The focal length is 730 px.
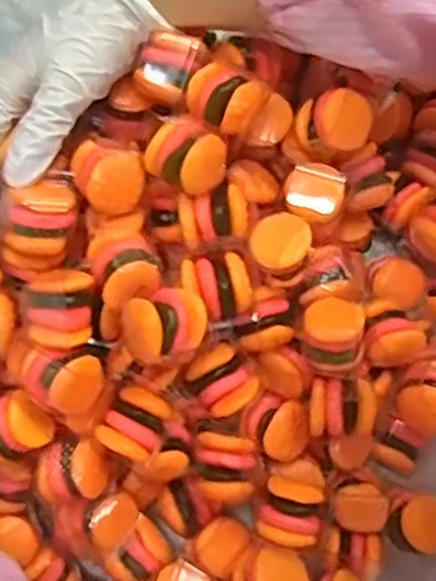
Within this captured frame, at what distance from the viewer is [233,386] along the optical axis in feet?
1.214

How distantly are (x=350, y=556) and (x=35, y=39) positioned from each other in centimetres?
30.2

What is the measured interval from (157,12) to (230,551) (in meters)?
0.269

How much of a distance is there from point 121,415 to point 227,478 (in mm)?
63

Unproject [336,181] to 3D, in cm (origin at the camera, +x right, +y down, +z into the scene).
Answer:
(5.6, -5.2, 35.4)

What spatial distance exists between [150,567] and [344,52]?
0.261m

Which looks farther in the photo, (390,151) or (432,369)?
(390,151)

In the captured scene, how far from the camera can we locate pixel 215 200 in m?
0.350

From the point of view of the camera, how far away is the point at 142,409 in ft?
1.144

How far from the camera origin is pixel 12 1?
0.426 m

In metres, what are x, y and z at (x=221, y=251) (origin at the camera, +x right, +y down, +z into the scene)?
(0.001, -0.019, 0.350)

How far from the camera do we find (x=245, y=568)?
37.3 cm

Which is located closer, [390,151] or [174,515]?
[174,515]

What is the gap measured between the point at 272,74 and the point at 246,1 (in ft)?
0.144

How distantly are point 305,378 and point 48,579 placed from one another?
164 millimetres

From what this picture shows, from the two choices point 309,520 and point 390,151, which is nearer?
point 309,520

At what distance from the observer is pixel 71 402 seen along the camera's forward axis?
1.058ft

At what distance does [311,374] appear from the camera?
1.250ft

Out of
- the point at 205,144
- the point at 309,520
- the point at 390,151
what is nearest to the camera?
the point at 205,144

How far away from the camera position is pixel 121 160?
1.092 ft

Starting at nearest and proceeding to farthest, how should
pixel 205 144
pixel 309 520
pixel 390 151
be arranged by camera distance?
pixel 205 144
pixel 309 520
pixel 390 151

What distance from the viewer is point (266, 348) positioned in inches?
14.80

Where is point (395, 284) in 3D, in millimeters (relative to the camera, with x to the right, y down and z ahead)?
(95, -4, 406)
